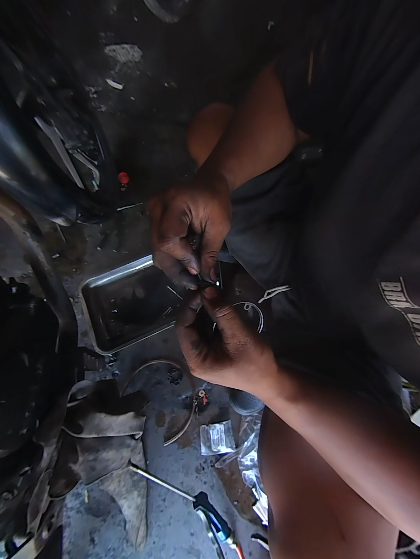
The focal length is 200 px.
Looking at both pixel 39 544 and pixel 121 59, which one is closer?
pixel 39 544

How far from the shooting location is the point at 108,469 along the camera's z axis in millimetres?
283

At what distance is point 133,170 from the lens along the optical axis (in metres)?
0.795

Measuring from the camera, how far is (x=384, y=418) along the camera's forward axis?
0.744 feet

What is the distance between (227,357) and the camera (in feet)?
0.591

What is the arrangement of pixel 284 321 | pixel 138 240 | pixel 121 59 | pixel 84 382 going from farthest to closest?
1. pixel 121 59
2. pixel 138 240
3. pixel 284 321
4. pixel 84 382

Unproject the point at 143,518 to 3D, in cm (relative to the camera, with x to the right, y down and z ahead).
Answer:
(-16.7, 59.9, 49.0)

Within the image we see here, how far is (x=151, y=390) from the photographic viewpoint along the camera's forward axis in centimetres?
58.1

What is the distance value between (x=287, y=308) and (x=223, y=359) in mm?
260

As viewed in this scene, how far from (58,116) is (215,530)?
3.202ft

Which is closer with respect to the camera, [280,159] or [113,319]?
[280,159]

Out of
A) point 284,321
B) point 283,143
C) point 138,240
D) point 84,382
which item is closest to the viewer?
point 283,143

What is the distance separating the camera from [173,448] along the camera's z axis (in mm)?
550

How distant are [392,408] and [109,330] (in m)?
0.661

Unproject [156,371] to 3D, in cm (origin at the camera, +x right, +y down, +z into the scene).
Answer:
(-16.1, 28.1, 59.8)

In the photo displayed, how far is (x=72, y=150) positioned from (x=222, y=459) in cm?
88.8

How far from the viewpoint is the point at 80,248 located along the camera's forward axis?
27.88 inches

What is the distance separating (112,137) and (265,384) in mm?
1059

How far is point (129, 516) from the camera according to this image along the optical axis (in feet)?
1.637

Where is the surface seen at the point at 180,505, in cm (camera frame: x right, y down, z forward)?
(-7.8, 58.9, 51.1)

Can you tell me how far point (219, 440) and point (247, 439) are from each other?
7.9cm

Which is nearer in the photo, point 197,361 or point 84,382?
point 197,361

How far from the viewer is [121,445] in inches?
11.45
